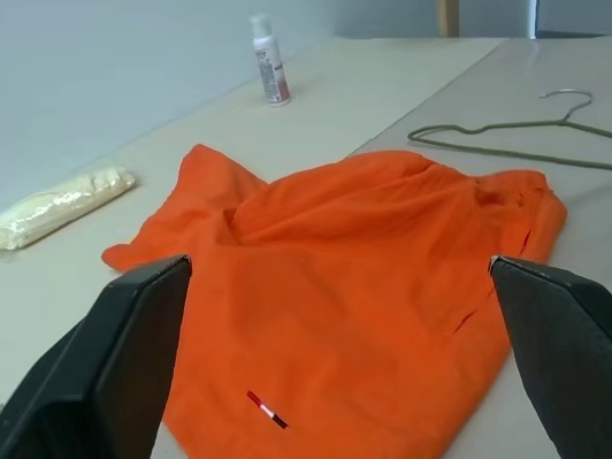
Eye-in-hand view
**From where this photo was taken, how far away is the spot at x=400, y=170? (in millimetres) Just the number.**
381

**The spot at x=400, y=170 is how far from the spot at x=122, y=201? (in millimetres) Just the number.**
349

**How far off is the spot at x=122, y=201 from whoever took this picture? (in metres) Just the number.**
0.551

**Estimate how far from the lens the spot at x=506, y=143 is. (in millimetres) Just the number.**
466

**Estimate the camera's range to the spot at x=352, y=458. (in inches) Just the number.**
8.2

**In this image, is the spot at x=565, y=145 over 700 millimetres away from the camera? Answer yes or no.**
No.

